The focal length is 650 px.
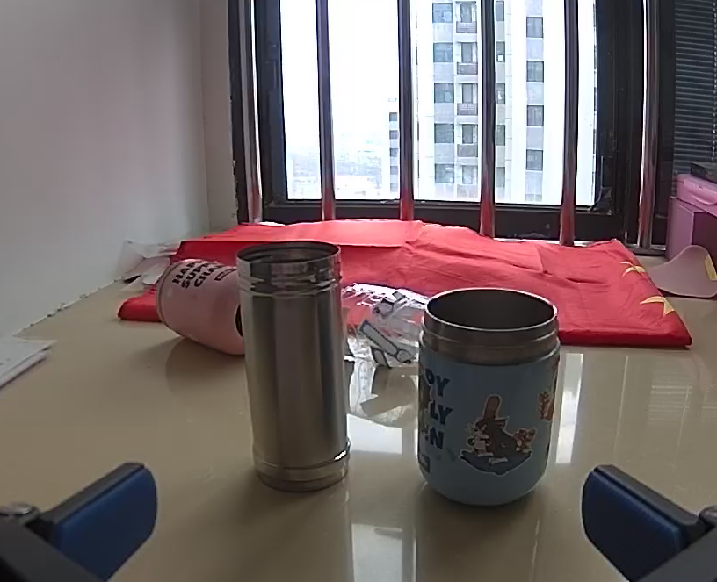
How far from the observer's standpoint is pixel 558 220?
111.1 cm

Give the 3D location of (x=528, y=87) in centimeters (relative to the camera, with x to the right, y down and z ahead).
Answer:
(28.0, -34.0, 102.4)

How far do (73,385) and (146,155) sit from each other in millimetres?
545

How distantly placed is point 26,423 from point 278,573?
291mm

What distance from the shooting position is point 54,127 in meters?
0.772

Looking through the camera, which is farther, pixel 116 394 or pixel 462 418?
pixel 116 394

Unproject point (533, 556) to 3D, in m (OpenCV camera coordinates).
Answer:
(0.097, 0.147, 0.331)

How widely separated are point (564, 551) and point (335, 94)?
0.914 m

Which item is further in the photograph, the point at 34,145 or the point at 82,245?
the point at 82,245

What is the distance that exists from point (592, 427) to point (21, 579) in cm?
46.3

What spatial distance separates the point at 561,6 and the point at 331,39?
38.2 centimetres

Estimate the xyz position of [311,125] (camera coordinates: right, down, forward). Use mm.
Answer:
(-87, -305, 1181)

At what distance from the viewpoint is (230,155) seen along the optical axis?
1208 mm

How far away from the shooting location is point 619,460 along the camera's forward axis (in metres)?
0.421

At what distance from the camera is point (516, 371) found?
342 mm

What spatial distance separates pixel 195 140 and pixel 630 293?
81.1cm

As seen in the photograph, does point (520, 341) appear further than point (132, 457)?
No

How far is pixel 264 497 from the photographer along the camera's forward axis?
40.0cm

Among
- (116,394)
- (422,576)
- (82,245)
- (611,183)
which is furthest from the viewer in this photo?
(611,183)

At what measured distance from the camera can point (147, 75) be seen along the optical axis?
3.224 ft

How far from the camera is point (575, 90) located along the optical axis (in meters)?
0.959

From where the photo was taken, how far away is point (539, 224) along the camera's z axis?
3.678 ft

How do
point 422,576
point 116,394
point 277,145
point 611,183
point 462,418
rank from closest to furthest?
point 422,576
point 462,418
point 116,394
point 611,183
point 277,145
